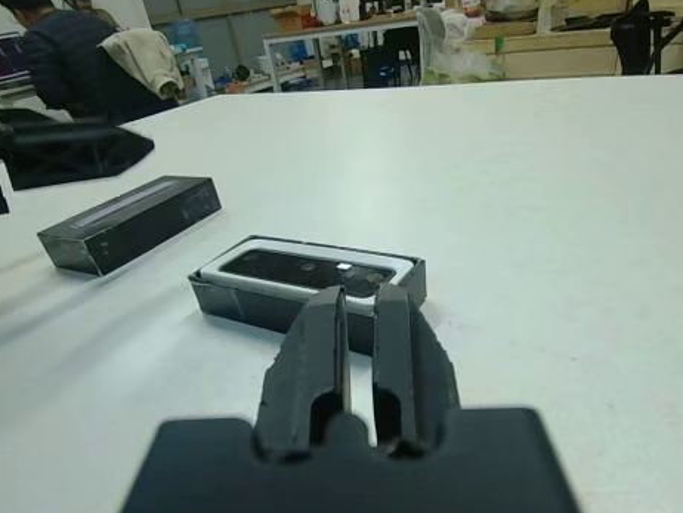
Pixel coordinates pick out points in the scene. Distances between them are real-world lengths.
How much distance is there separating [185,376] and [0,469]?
0.234ft

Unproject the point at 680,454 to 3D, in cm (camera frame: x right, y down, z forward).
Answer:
(10.0, 5.8, 11.8)

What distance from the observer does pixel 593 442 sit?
4.99 inches

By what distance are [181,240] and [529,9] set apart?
3365 mm

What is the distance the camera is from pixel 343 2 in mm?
3791

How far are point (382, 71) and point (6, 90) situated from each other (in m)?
2.64

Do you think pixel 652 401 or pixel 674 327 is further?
pixel 674 327

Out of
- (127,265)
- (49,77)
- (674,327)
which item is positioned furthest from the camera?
(49,77)

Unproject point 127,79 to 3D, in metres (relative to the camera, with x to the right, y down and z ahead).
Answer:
(-0.978, -0.804, 2.177)

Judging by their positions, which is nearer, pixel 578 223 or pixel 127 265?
pixel 578 223

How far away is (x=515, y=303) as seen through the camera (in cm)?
19.6

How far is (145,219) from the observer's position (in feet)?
1.04

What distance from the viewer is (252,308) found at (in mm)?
207

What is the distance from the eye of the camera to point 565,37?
2.53 meters

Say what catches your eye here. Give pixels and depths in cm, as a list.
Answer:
- box [259, 300]: 20.2 cm
- person [73, 46]: 205.7 cm

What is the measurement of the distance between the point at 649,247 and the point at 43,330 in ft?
1.06

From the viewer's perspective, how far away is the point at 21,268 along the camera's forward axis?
32.6 cm

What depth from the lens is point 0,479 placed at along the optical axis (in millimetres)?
152
